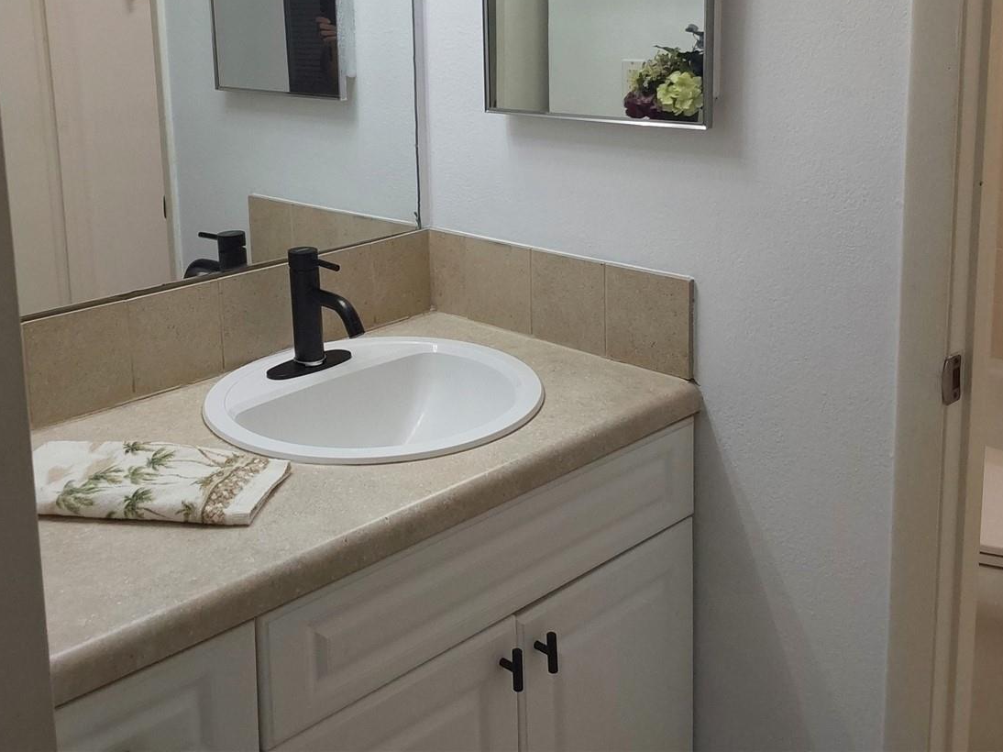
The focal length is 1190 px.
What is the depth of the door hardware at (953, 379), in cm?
142.3
